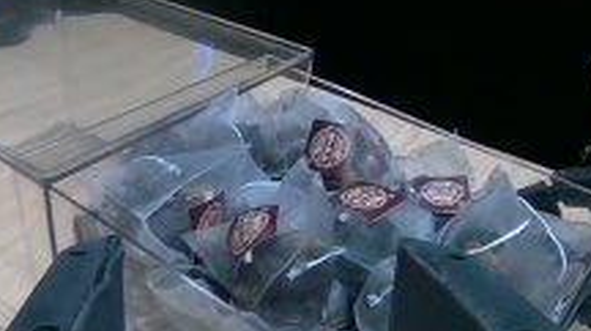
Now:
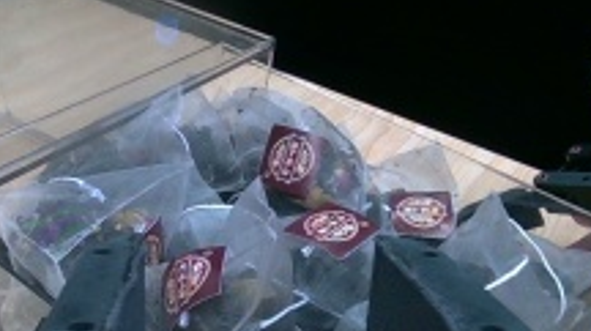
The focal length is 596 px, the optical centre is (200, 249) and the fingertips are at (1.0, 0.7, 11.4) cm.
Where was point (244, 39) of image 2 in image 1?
[287, 51]
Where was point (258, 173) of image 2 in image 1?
[300, 162]
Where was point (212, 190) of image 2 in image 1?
[262, 172]
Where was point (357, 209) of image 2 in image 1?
[386, 186]
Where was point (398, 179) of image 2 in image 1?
[422, 167]
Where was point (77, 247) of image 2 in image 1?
[158, 210]
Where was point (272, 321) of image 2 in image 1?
[316, 262]
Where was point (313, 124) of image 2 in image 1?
[347, 119]
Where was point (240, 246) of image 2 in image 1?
[287, 211]
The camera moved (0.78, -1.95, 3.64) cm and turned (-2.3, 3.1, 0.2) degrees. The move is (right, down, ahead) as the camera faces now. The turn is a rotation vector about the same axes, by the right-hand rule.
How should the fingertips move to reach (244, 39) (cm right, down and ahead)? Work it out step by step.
In image 1: (287, 51)
Lens distortion: small
Without the rotation = (287, 51) rotated by (2.3, -3.1, -0.2) degrees = (255, 25)
Parallax in y = 25 - 39 = -14 px
Pixels from centre = 25 - 249 = -224 px
Depth = (focal length · move down - pixels from centre · move ahead) / parallax = (596 · (-1.95) - (-224) · 3.64) / (-14) = (-1162.2 - (-815.36)) / (-14) = -346.84 / (-14) = 24.8 cm
Right of the camera = (x - centre x) · depth / focal length = (244 - 200) · 24.8 / 596 = 1.8 cm
Down from the camera = (y - centre y) · depth / focal length = (39 - 249) · 24.8 / 596 = -8.7 cm
Offset = (right, down, depth) - fingertips = (1.8, -8.7, 24.8) - (1.0, 0.7, 11.4) = (0.8, -9.4, 13.4) cm
Between the fingers? no
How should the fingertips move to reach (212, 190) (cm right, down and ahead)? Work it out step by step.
In image 1: (262, 172)
Lens distortion: small
Without the rotation = (262, 172) rotated by (2.3, -3.1, -0.2) degrees = (230, 148)
Parallax in y = 148 - 190 = -42 px
Pixels from centre = 148 - 249 = -101 px
Depth = (focal length · move down - pixels from centre · move ahead) / parallax = (596 · (-1.95) - (-101) · 3.64) / (-42) = (-1162.2 - (-367.64)) / (-42) = -794.56 / (-42) = 18.9 cm
Right of the camera = (x - centre x) · depth / focal length = (212 - 200) · 18.9 / 596 = 0.4 cm
Down from the camera = (y - centre y) · depth / focal length = (190 - 249) · 18.9 / 596 = -1.9 cm
Offset = (right, down, depth) - fingertips = (0.4, -1.9, 18.9) - (1.0, 0.7, 11.4) = (-0.6, -2.6, 7.5) cm
Between the fingers? no
